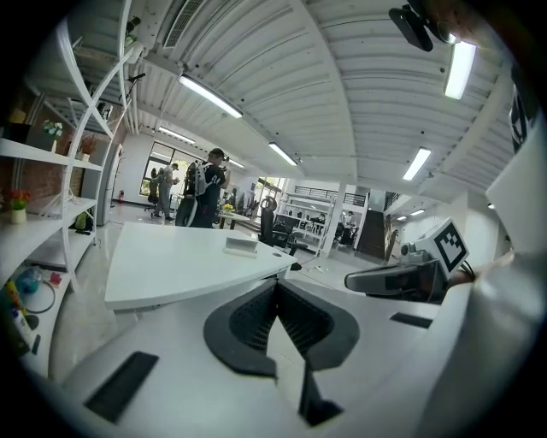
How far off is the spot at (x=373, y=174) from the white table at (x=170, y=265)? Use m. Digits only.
4.50
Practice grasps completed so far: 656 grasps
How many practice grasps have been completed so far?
656 grasps
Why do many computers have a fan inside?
The fan moves air through the computer to keep its parts from overheating.
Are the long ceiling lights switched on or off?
Switched on
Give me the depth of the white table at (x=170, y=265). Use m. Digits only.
0.32
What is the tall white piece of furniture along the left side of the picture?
A shelving unit
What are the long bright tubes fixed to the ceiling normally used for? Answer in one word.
Lighting
